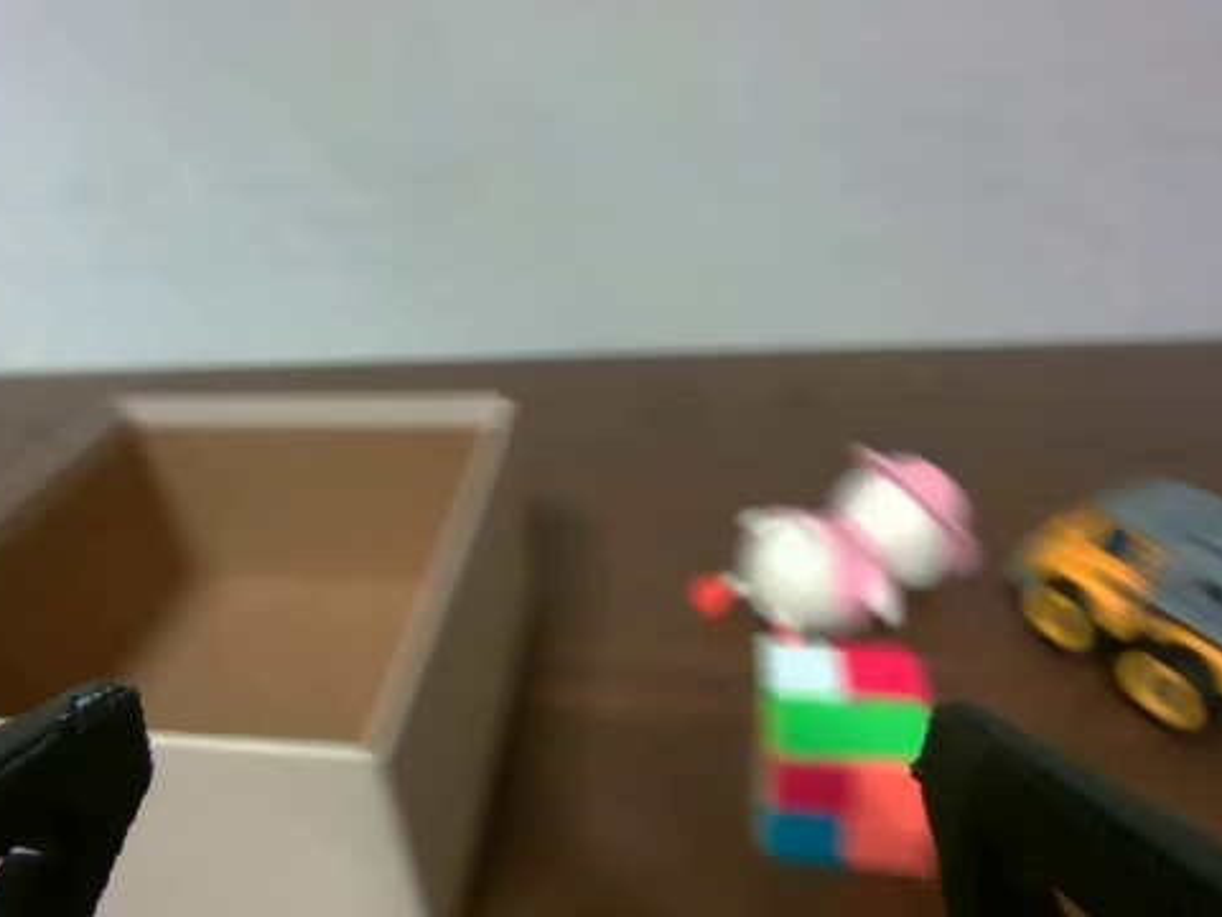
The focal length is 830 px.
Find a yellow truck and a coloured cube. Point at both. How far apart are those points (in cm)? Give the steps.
Yellow truck: pixel (1164, 574), depth ~ 28.9 cm
Coloured cube: pixel (843, 717), depth ~ 25.4 cm
Difference in the image plane ~ 13.4 cm
Depth difference = 28.9 - 25.4 = 3.5 cm
Straight-line distance = sqrt(difference in the image plane**2 + depth difference**2) = sqrt(13.4**2 + 3.5**2) = 13.8 cm
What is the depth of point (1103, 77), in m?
0.49
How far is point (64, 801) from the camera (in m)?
0.08
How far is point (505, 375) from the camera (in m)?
0.60
